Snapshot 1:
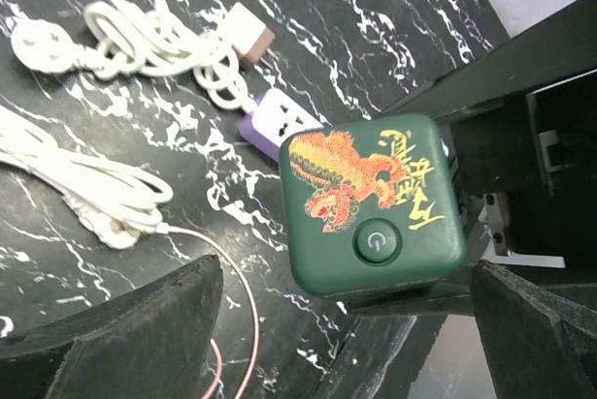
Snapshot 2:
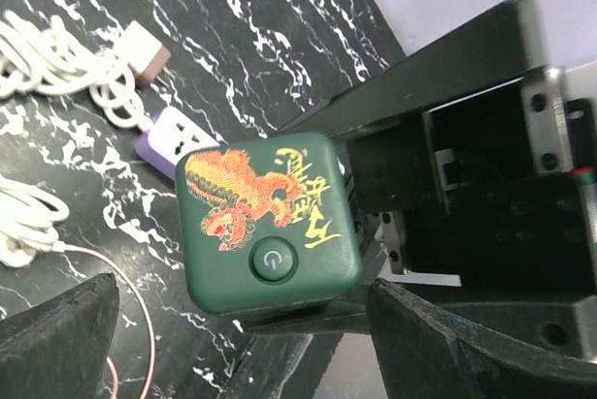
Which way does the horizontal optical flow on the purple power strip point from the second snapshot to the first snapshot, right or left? Right
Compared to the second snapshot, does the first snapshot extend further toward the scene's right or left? Left
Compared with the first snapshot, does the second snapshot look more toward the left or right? Right
